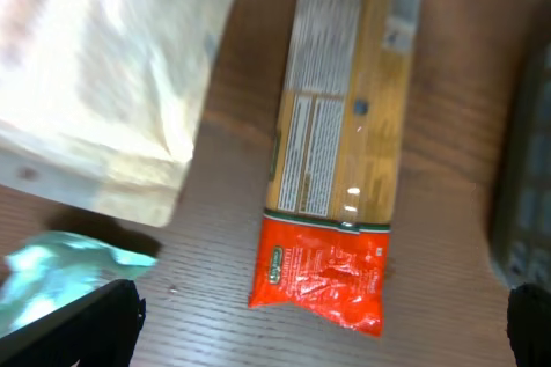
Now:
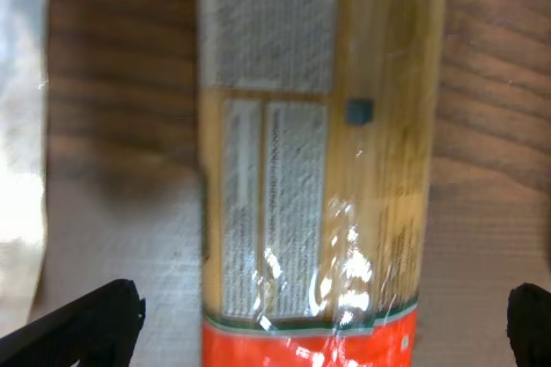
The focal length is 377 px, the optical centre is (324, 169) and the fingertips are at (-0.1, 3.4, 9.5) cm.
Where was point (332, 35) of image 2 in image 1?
[350, 70]
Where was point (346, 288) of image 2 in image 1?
[345, 203]
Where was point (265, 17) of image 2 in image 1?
[320, 59]
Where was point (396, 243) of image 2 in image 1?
[376, 184]
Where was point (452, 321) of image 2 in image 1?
[416, 263]
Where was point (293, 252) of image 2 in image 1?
[319, 178]
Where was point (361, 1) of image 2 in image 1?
[365, 56]
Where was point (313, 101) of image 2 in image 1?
[337, 100]
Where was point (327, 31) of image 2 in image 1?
[348, 68]
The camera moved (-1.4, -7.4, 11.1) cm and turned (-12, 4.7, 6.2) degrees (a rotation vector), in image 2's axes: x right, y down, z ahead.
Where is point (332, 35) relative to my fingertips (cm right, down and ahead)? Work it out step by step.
Same point in image 1: (350, 70)
Lens distortion: small
Corrected for the turn = (350, 70) rotated by (12, -4.7, -6.2) degrees = (304, -21)
Disparity in y = -21 − 35 = -56 px
Pixels from centre = -21 − 169 = -190 px
Depth = (focal length × move down − pixels from centre × move ahead) / disparity = (377 × (-7.4) − (-190) × 11.1) / (-56) = (-2789.8 − (-2109)) / (-56) = -680.8 / (-56) = 12.2 cm
Right of the camera = (x − centre x) × depth / focal length = (332 − 324) × 12.2 / 377 = 0.3 cm
Down from the camera = (y − centre y) × depth / focal length = (35 − 169) × 12.2 / 377 = -4.3 cm
From the fingertips = (right, down, depth) − fingertips = (0.3, -4.3, 12.2) − (-0.1, 3.4, 9.5) = (0.4, -7.7, 2.7) cm
Between the fingers? no
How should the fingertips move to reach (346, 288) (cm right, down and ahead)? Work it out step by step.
Same point in image 1: (345, 203)
Lens distortion: small
Corrected for the turn = (345, 203) rotated by (12, -4.7, -6.2) degrees = (313, 123)
Disparity in y = 123 − 288 = -165 px
Pixels from centre = 123 − 169 = -46 px
Depth = (focal length × move down − pixels from centre × move ahead) / disparity = (377 × (-7.4) − (-46) × 11.1) / (-165) = (-2789.8 − (-510.6)) / (-165) = -2279.2 / (-165) = 13.8 cm
Right of the camera = (x − centre x) × depth / focal length = (346 − 324) × 13.8 / 377 = 0.8 cm
Down from the camera = (y − centre y) × depth / focal length = (288 − 169) × 13.8 / 377 = 4.4 cm
From the fingertips = (right, down, depth) − fingertips = (0.8, 4.4, 13.8) − (-0.1, 3.4, 9.5) = (0.9, 1.0, 4.3) cm
Between the fingers? no
